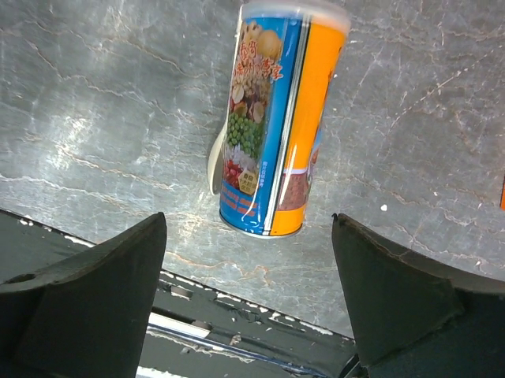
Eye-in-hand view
How far laterally do the gripper fingers have to travel to be aligned with the can at column 292, row 39?

Right 0.023 meters.

Measured only along the gripper's pointing direction, how far away from the fingertips is the can at column 292, row 39?

0.084 meters.

